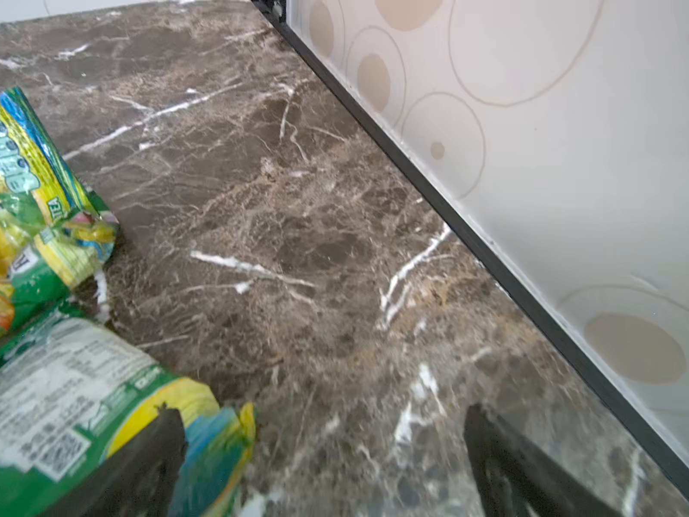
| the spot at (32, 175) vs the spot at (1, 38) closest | spot at (32, 175) |
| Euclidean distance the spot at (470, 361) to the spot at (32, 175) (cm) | 28 |
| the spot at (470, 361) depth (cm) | 19 |
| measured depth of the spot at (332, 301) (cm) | 19 |
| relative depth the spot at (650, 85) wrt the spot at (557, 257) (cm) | -8 |
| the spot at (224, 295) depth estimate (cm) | 18 |
